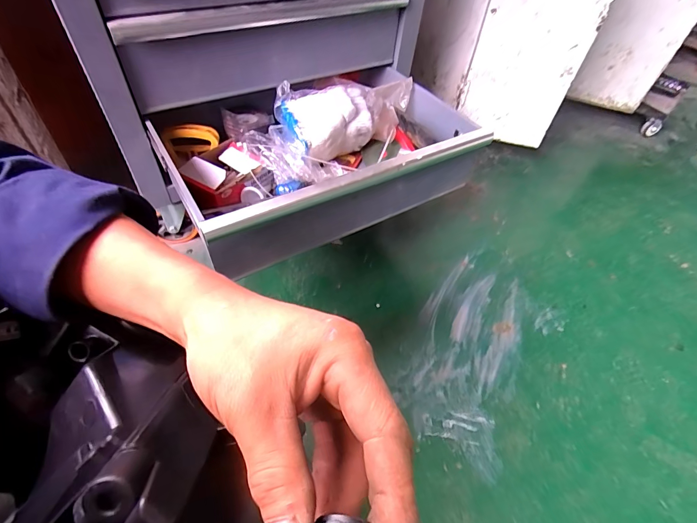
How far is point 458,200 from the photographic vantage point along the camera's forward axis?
1.149 metres

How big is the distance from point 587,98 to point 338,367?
167.8cm

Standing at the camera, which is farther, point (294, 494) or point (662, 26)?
point (662, 26)

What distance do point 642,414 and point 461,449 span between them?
1.254ft

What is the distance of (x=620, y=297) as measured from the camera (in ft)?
3.090

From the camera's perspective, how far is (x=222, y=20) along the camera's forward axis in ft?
2.118

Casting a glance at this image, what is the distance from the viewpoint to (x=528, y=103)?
109.6 centimetres

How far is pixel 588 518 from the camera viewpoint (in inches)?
24.48

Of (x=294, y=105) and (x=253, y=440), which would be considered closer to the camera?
(x=253, y=440)

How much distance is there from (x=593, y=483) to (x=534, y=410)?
145mm

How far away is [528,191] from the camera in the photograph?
48.01 inches

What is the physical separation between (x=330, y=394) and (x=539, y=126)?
125.4 centimetres

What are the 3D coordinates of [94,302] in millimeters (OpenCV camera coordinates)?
(-153, 25, 219)

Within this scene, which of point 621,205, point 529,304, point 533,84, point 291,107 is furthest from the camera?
point 621,205

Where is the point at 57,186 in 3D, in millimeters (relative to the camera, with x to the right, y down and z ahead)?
(-183, -48, 230)

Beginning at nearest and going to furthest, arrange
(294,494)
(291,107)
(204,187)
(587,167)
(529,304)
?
(294,494), (204,187), (291,107), (529,304), (587,167)

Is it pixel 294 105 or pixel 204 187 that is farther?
pixel 294 105

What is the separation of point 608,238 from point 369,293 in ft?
2.484

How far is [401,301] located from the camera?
35.29 inches

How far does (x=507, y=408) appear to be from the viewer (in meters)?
0.747

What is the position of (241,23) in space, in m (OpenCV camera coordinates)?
(-0.192, -0.426, 0.654)

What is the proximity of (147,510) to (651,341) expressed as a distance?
1.047 metres

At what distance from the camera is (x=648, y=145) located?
140.9 cm
